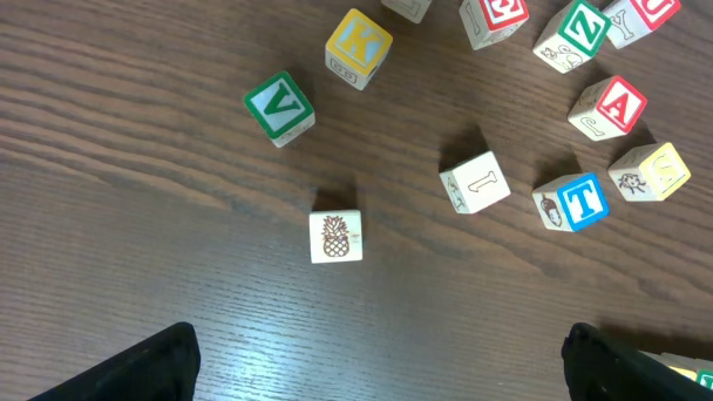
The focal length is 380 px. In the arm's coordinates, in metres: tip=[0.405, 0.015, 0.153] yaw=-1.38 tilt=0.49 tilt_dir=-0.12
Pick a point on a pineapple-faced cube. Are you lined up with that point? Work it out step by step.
Pineapple-faced cube: at (334, 224)
Spot straight below the gripper: (336, 265)
Gap right in the image ≈ -0.003 m
Gap up in the image ≈ 0.028 m
Image right, in the arm's axes = (cos(yaw), sin(yaw)) = (cos(-1.38), sin(-1.38)) = (0.190, -0.982)
Image up, in the arm's axes = (-sin(yaw), cos(yaw)) = (0.982, 0.190)
Move = gap right × image right + gap up × image up = -0.003 × (0.190, -0.982) + 0.028 × (0.982, 0.190) = (0.027, 0.008) m
Goal = tip + move = (0.405, 0.015) + (0.027, 0.008) = (0.432, 0.023) m
Length of the move = √(0.027² + 0.008²) = 0.028 m
Lined up (within 0.02 m)? 0.028 ≥ 0.02, so no
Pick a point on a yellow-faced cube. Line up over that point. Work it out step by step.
Yellow-faced cube: at (358, 46)
Spot straight below the gripper: (336, 265)
Gap right in the image ≈ 0.009 m
Gap up in the image ≈ 0.133 m
Image right, in the arm's axes = (cos(yaw), sin(yaw)) = (cos(-1.38), sin(-1.38)) = (0.190, -0.982)
Image up, in the arm's axes = (-sin(yaw), cos(yaw)) = (0.982, 0.190)
Move = gap right × image right + gap up × image up = 0.009 × (0.190, -0.982) + 0.133 × (0.982, 0.190) = (0.132, 0.016) m
Goal = tip + move = (0.405, 0.015) + (0.132, 0.016) = (0.537, 0.031) m
Length of the move = √(0.132² + 0.016²) = 0.133 m
Already lined up (within 0.02 m)? 0.133 ≥ 0.02, so no
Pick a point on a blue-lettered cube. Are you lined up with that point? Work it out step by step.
Blue-lettered cube: at (569, 199)
Spot straight below the gripper: (336, 265)
Gap right in the image ≈ 0.147 m
Gap up in the image ≈ 0.044 m
Image right, in the arm's axes = (cos(yaw), sin(yaw)) = (cos(-1.38), sin(-1.38)) = (0.190, -0.982)
Image up, in the arm's axes = (-sin(yaw), cos(yaw)) = (0.982, 0.190)
Move = gap right × image right + gap up × image up = 0.147 × (0.190, -0.982) + 0.044 × (0.982, 0.190) = (0.071, -0.136) m
Goal = tip + move = (0.405, 0.015) + (0.071, -0.136) = (0.476, -0.121) m
Length of the move = √(0.071² + (-0.136)²) = 0.153 m
Lined up (within 0.02 m)? 0.153 ≥ 0.02, so no
